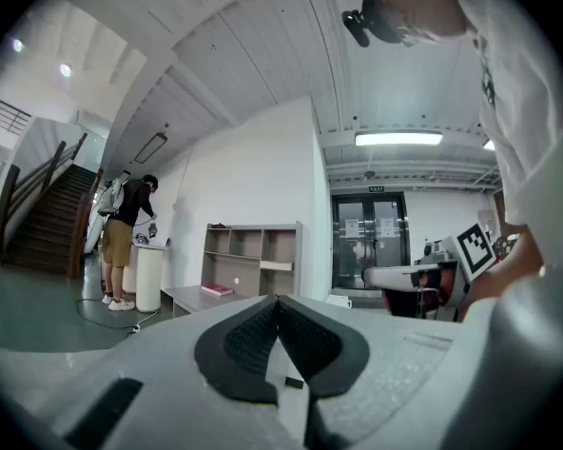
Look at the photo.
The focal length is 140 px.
Query: What's the depth to the pink book at x=217, y=290?
Result: About 3.5 feet.
Query: Find the distance between point x=382, y=115 and the camera.
Result: About 4.7 feet.
Query: How far does the camera sit from point x=345, y=193?
Result: About 11.9 feet.
Query: is the camera less than 4 feet away from point x=386, y=172
Result: No.
